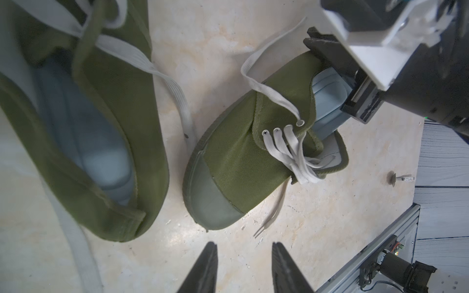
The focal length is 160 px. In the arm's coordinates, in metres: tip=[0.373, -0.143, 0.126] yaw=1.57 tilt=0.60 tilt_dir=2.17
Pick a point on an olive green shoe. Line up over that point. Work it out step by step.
Olive green shoe: at (235, 157)
Going straight down, the gripper lands at: (200, 198)
Error right in the picture ≈ 0.033 m
Error up in the picture ≈ 0.038 m
Picture right, in the arm's axes = (cos(yaw), sin(yaw)) = (cos(1.57), sin(1.57)) = (0.001, 1.000)
Picture up, in the arm's axes = (-sin(yaw), cos(yaw)) = (-1.000, 0.001)
Move = error right × picture right + error up × picture up = 0.033 × (0.001, 1.000) + 0.038 × (-1.000, 0.001) = (-0.038, 0.033) m
Goal = tip + move = (0.373, -0.143) + (-0.038, 0.033) = (0.335, -0.110) m
Distance to move = √((-0.038)² + 0.033²) = 0.050 m
Lined up before moving (within 0.02 m)? 0.050 ≥ 0.02, so no
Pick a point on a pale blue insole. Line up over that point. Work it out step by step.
Pale blue insole: at (326, 98)
Going straight down, the gripper lands at: (200, 198)
Error right in the picture ≈ 0.121 m
Error up in the picture ≈ 0.092 m
Picture right, in the arm's axes = (cos(yaw), sin(yaw)) = (cos(1.57), sin(1.57)) = (0.001, 1.000)
Picture up, in the arm's axes = (-sin(yaw), cos(yaw)) = (-1.000, 0.001)
Move = error right × picture right + error up × picture up = 0.121 × (0.001, 1.000) + 0.092 × (-1.000, 0.001) = (-0.092, 0.121) m
Goal = tip + move = (0.373, -0.143) + (-0.092, 0.121) = (0.281, -0.022) m
Distance to move = √((-0.092)² + 0.121²) = 0.152 m
Lined up before moving (within 0.02 m)? 0.152 ≥ 0.02, so no
